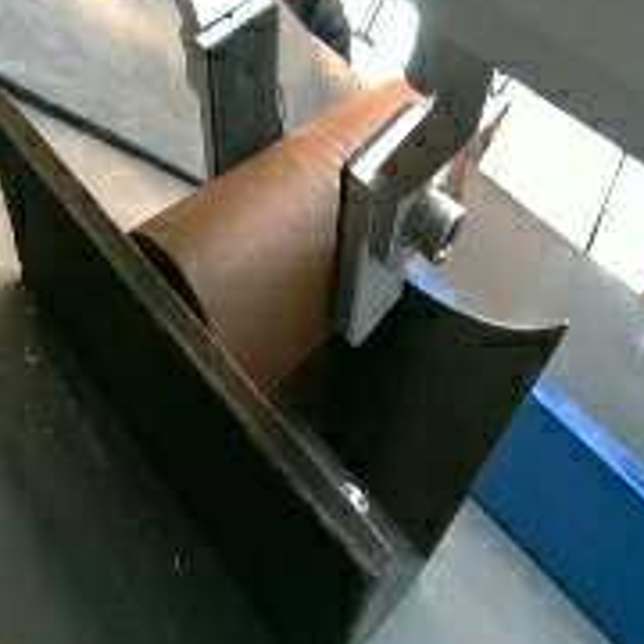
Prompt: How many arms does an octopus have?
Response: An octopus has eight arms.

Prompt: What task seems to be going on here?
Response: Possibly gripping or positioning a curved brown part

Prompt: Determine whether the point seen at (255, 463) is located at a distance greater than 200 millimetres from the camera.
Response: no

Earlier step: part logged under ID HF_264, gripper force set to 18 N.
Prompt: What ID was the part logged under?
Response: HF_264

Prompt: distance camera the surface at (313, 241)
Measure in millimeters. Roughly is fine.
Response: It's 128 millimetres away.

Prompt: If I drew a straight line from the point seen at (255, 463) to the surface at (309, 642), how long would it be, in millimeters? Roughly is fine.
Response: Around 33 millimetres.

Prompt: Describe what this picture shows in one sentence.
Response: A close-up of a brown, curved cylindrical piece next to a long dark bar and a thin dark curved sheet, with metal plates, a bolt head and a blue object nearby.

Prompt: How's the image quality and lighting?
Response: It's soft and low-res with compression artifacts, dark in the foreground and blown out in the bright areas at the top.

